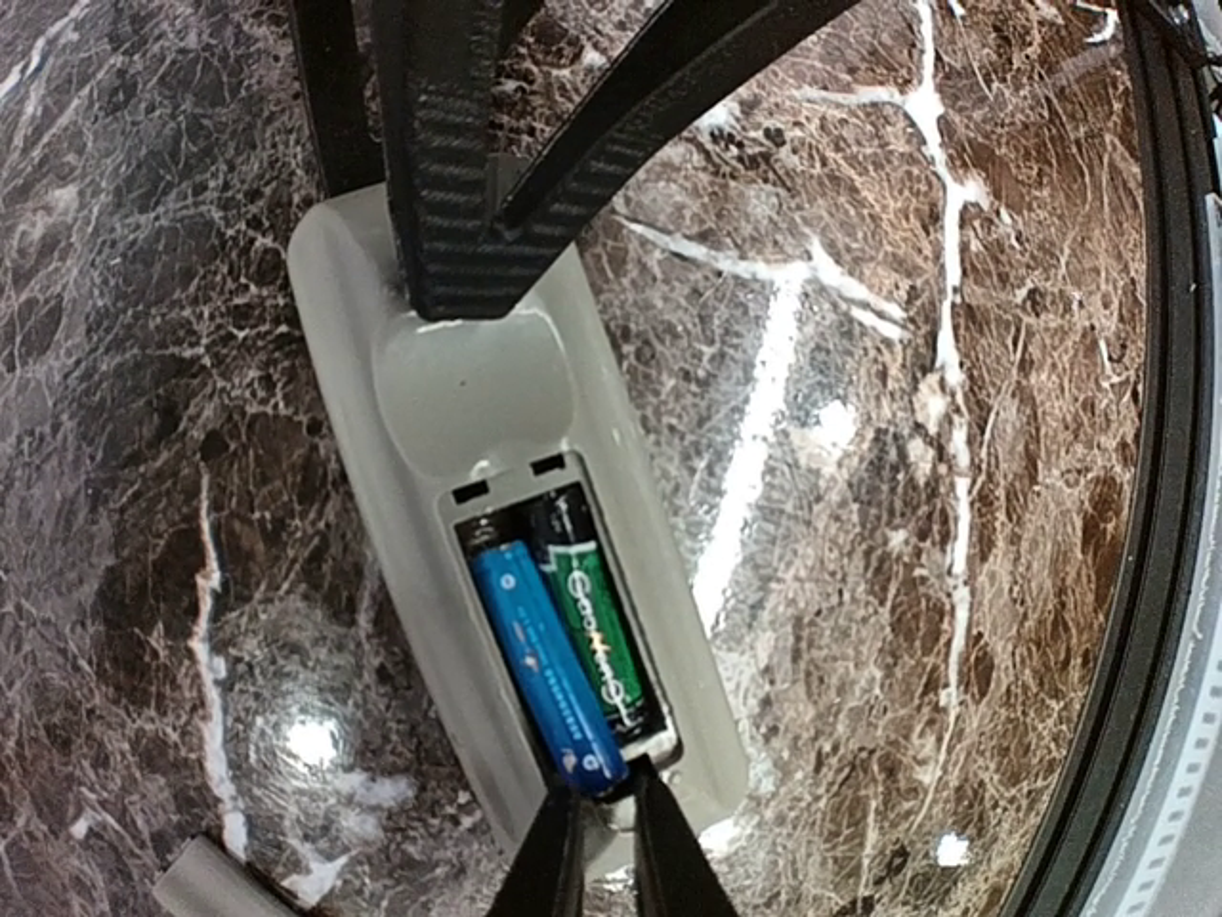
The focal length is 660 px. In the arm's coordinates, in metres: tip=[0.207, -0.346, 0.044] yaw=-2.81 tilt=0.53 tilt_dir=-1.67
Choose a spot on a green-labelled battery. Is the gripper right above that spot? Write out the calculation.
Green-labelled battery: pixel (596, 621)
Where the gripper would land: (607, 802)
Offset right in the image ≈ 0.000 m
Offset up in the image ≈ 0.028 m
Image right, in the arm's axes = (cos(yaw), sin(yaw)) = (cos(-2.81), sin(-2.81)) = (-0.946, -0.326)
Image up, in the arm's axes = (-sin(yaw), cos(yaw)) = (0.326, -0.946)
Move = offset right × image right + offset up × image up = 0.000 × (-0.946, -0.326) + 0.028 × (0.326, -0.946) = (0.009, -0.026) m
Goal = tip + move = (0.207, -0.346) + (0.009, -0.026) = (0.216, -0.372) m
Length of the move = √(0.009² + (-0.026)²) = 0.028 m
Lined up (within 0.02 m)? 0.028 ≥ 0.02, so no
